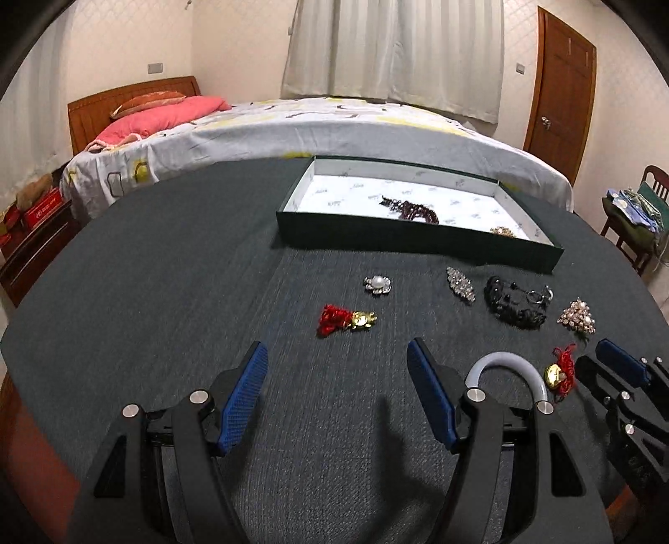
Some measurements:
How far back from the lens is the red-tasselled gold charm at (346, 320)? Roughly 17.5 centimetres.
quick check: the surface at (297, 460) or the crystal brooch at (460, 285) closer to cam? The surface at (297, 460).
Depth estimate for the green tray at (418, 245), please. Roughly 23.4 centimetres.
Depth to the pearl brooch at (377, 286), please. Roughly 20.4 centimetres.
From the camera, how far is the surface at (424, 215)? Roughly 29.8 centimetres.
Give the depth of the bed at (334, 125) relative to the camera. Roughly 54.8 centimetres.
